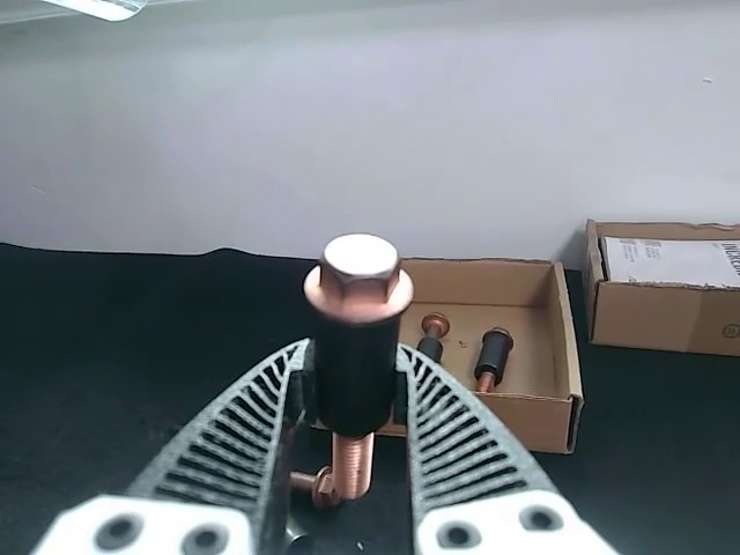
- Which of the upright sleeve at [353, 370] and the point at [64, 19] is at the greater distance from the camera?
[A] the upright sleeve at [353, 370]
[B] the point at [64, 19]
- [B]
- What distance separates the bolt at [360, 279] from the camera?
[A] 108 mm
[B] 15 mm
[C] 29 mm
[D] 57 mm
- [A]
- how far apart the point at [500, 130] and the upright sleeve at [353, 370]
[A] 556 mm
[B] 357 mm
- [B]
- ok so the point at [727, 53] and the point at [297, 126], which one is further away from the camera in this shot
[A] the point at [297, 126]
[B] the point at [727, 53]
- [A]
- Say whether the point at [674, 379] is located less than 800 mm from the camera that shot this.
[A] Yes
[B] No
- [A]
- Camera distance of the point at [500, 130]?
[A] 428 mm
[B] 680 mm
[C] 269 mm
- [A]
